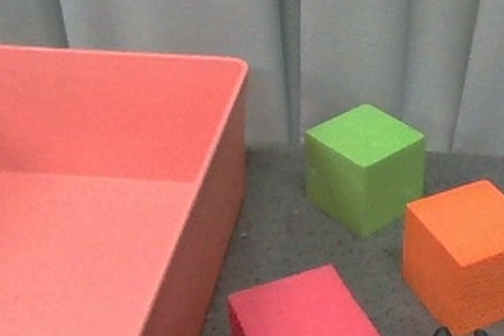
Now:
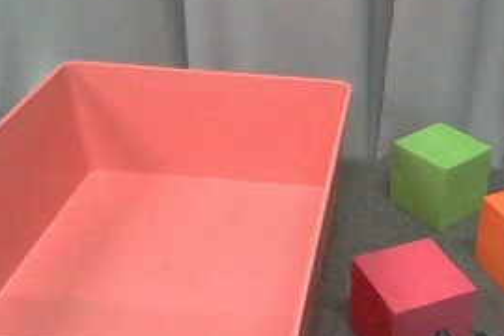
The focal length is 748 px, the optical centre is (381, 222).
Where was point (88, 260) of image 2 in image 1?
out of view
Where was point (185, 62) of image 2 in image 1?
[62, 34]
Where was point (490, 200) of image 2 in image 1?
[414, 209]
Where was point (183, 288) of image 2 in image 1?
[36, 326]
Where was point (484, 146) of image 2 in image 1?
[416, 134]
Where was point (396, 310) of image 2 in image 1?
out of view
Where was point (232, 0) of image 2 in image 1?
out of view
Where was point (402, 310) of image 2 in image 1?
out of view
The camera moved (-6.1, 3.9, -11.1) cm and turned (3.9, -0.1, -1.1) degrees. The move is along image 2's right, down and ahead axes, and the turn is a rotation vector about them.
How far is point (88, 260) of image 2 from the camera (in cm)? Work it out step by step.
Match in image 1: out of view, so can't triangulate
Depth ≈ 57.1 cm
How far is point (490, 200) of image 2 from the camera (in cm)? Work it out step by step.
Match in image 1: (414, 209)
Lens distortion: small
Without the rotation = (414, 209) rotated by (-3.9, 0.1, 1.1) degrees = (415, 261)
Shift in x = 415 - 490 = -75 px
Pixels from centre = 415 - 381 = 34 px
Depth = (focal length · move right - pixels from centre · move ahead) / shift = (748 · (-6.1) - 34 · (-11.1)) / (-75) = (-4562.8 - (-377.4)) / (-75) = -4185.4 / (-75) = 55.8 cm
